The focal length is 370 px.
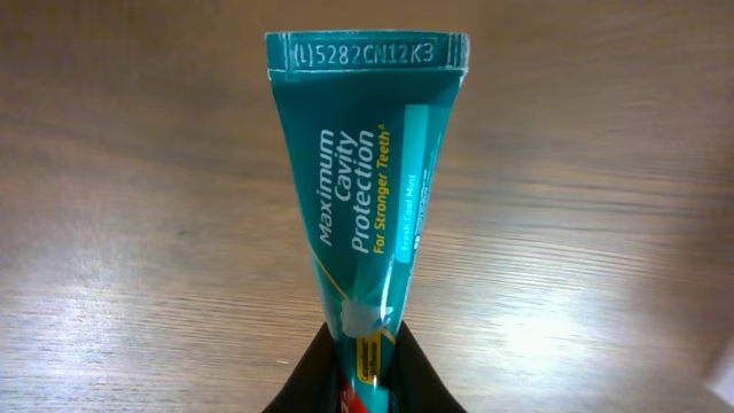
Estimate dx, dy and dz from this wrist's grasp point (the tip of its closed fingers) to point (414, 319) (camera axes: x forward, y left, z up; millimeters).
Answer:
(92, -24, -22)

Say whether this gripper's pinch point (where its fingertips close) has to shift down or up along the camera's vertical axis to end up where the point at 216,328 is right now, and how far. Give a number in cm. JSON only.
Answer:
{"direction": "down", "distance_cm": 2.4}

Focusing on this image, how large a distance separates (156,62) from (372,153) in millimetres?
115

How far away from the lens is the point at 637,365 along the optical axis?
0.216 m

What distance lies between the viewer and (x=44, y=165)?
0.143 meters

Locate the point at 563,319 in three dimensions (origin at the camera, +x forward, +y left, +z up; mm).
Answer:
(198, -105, -60)

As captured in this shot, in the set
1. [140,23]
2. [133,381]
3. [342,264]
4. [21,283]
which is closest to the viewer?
[342,264]

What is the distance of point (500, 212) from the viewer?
17.3 centimetres

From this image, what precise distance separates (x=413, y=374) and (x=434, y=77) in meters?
0.052

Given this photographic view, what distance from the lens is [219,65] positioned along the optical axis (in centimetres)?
13.9

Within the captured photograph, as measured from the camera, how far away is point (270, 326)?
0.178 meters

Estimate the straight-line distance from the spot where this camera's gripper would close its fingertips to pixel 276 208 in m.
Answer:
0.082

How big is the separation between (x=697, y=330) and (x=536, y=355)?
0.099 meters

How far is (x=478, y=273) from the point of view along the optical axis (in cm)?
18.2

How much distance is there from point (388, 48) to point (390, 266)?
38mm

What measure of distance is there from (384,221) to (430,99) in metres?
0.023

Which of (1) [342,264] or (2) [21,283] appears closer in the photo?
(1) [342,264]

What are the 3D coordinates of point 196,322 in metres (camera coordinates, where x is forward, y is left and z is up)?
(0.173, 0.080, -0.054)

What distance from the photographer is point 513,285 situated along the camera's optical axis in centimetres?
18.7

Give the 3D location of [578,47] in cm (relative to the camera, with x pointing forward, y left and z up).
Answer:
(15.3, -8.7, 6.6)

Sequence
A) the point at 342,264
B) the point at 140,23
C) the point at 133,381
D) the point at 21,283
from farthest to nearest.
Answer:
the point at 133,381, the point at 21,283, the point at 140,23, the point at 342,264

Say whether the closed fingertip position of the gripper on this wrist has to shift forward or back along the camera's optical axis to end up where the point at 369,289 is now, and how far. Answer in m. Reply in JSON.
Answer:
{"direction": "back", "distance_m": 0.026}

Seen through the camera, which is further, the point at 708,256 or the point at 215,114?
the point at 708,256

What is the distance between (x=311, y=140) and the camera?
0.214 ft

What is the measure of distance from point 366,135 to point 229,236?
0.117 m

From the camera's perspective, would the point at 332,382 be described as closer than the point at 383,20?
Yes

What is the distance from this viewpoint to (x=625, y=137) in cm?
16.8
